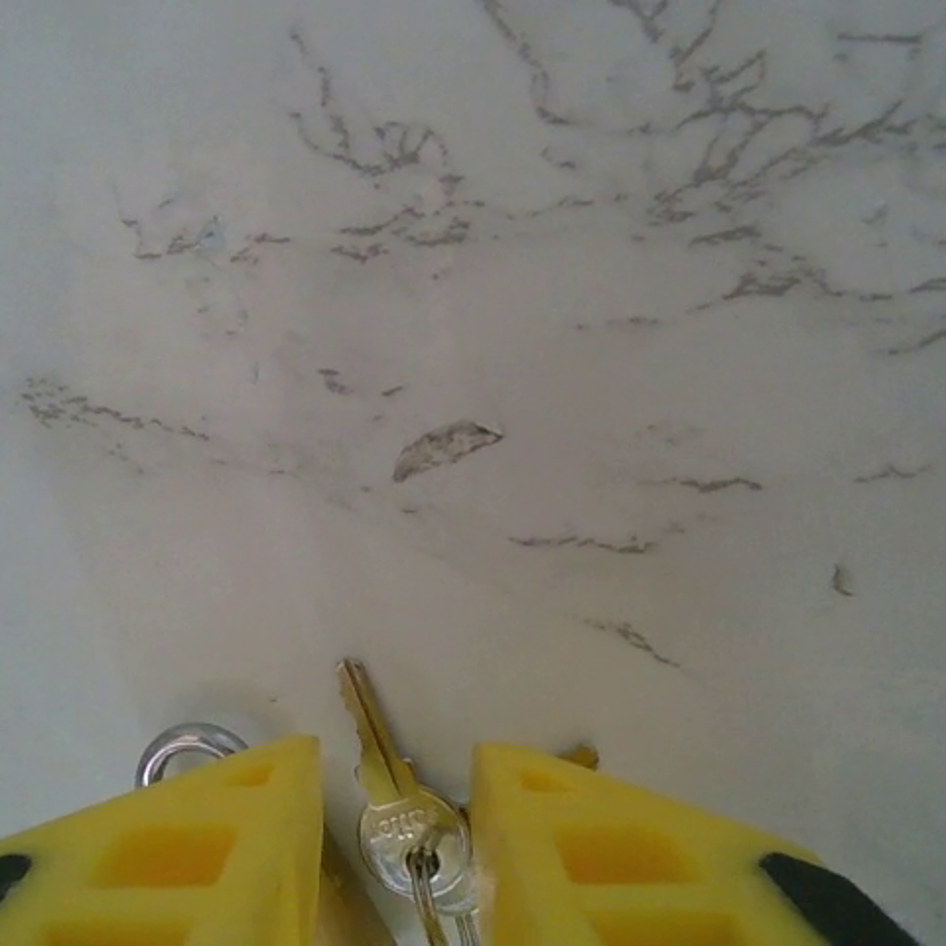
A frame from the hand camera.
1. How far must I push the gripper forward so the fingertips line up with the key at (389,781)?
That'd be 0.008 m.
